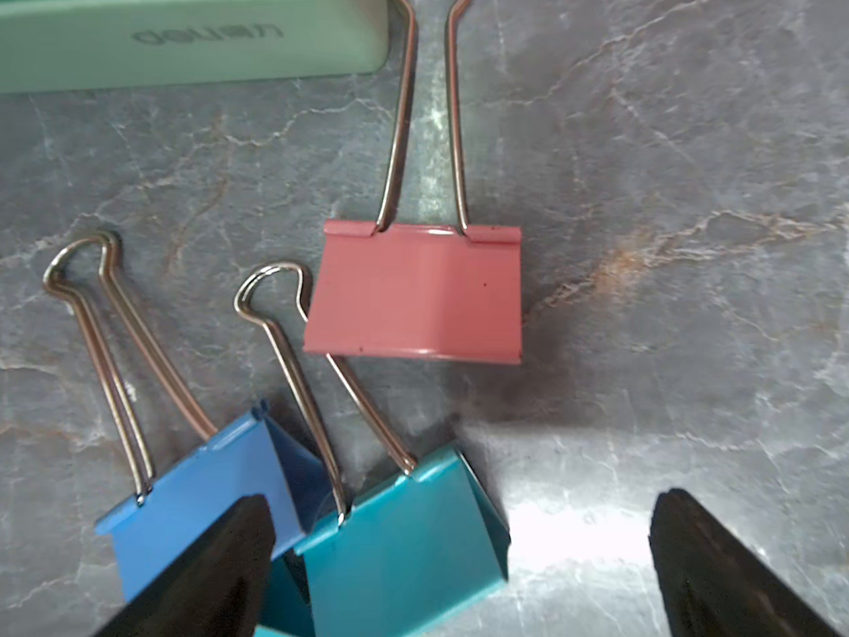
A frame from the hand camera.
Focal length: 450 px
**Question:** If this photo were printed as a transparency, would the blue clip located at (212, 471) appear on the left or right when viewed face-up?
**Answer:** left

**Question:** If this photo were rotated 90 degrees counterclockwise, would the blue clip located at (212, 471) be above or below the teal clip located at (401, 549)?
**Answer:** below

